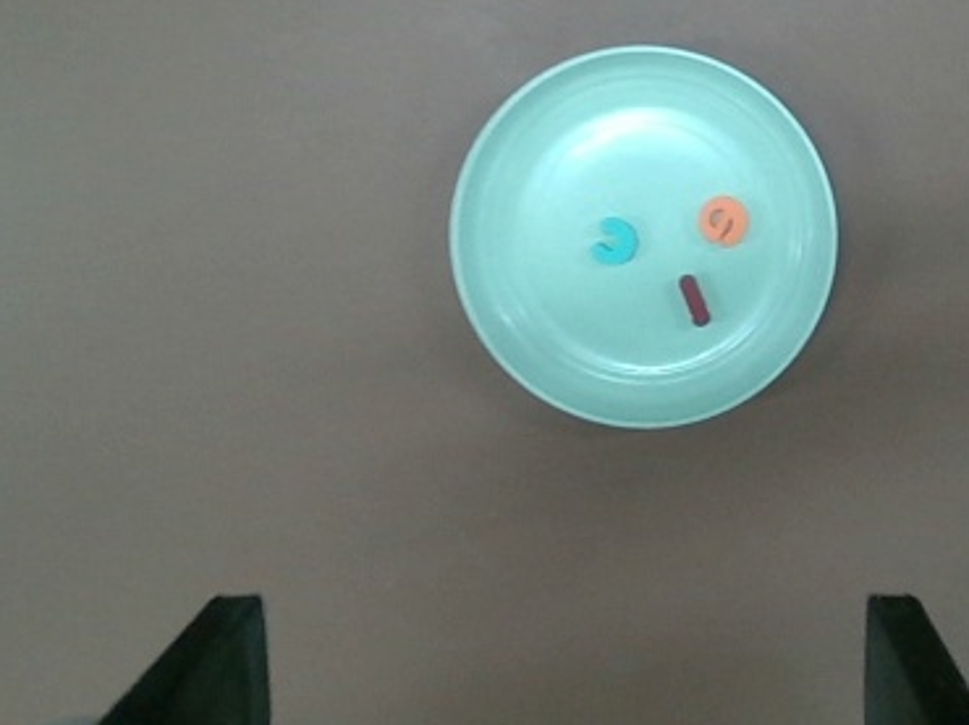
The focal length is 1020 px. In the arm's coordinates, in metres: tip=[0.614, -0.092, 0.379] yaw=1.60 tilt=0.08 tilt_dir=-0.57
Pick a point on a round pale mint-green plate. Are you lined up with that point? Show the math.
Round pale mint-green plate: at (587, 234)
Where the gripper would land: (646, 242)
Gap right in the picture ~ -0.031 m
Gap up in the picture ~ 0.006 m
Picture right, in the arm's axes = (cos(yaw), sin(yaw)) = (cos(1.60), sin(1.60)) = (-0.029, 1.000)
Picture up, in the arm's axes = (-sin(yaw), cos(yaw)) = (-1.000, -0.029)
Move = gap right * picture right + gap up * picture up = -0.031 * (-0.029, 1.000) + 0.006 * (-1.000, -0.029) = (-0.005, -0.031) m
Target = tip + move = (0.614, -0.092) + (-0.005, -0.031) = (0.609, -0.123) m
Length of the move = sqrt((-0.005)**2 + (-0.031)**2) = 0.031 m
Lined up (within 0.02 m)? 0.031 >= 0.02, so no
